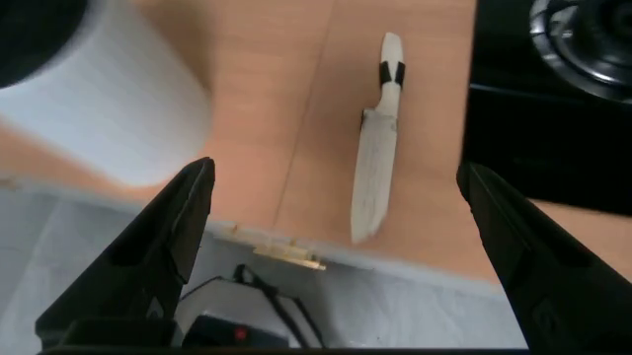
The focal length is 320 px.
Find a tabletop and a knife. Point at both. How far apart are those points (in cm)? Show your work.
Tabletop: pixel (296, 99), depth ≈ 39.0 cm
Knife: pixel (380, 158), depth ≈ 35.1 cm
Gap across the image ≈ 11.9 cm
Depth gap = 39.0 - 35.1 = 3.9 cm
Total distance = √(gap across the image² + depth gap²) = √(11.9² + 3.9²) = 12.5 cm
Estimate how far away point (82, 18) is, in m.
0.261
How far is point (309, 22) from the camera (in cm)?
42.9
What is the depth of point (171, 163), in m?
0.380
